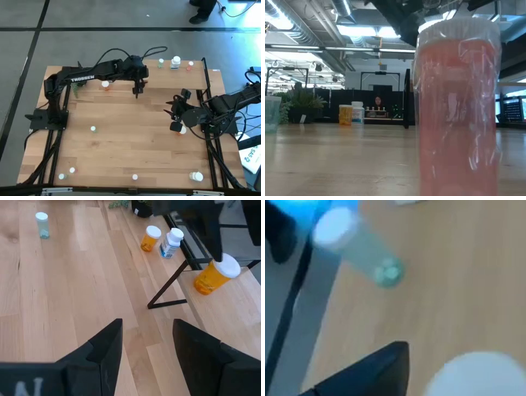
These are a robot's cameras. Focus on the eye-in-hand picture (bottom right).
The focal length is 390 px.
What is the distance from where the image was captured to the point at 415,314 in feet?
0.851

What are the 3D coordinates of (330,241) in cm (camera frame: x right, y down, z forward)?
(-3.7, -3.4, 24.8)

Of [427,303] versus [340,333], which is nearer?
[427,303]

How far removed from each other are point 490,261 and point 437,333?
0.056m

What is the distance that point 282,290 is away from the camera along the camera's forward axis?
2.031 m

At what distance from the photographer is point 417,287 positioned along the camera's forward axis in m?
0.268

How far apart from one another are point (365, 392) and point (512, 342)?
0.154 metres

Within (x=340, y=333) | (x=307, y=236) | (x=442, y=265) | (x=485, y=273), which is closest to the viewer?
(x=485, y=273)

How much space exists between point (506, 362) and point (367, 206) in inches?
8.76

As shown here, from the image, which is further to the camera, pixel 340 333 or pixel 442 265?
pixel 340 333

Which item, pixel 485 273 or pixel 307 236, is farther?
pixel 307 236

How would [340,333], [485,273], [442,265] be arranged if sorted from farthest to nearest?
[340,333] → [442,265] → [485,273]

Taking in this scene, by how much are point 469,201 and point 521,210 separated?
0.041 meters

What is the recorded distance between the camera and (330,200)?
7.215 ft

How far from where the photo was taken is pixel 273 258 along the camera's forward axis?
2164 mm

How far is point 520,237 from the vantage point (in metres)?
0.236

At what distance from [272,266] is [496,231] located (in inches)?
79.90

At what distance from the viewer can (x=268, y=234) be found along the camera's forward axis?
2266 mm

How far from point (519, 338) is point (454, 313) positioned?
47mm

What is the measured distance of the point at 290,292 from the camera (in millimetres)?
1985

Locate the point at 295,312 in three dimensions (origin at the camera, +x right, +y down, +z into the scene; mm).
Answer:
(-439, 66, 1905)

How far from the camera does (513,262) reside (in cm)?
23.2

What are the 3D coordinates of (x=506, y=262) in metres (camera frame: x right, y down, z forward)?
(0.069, -0.022, 0.235)
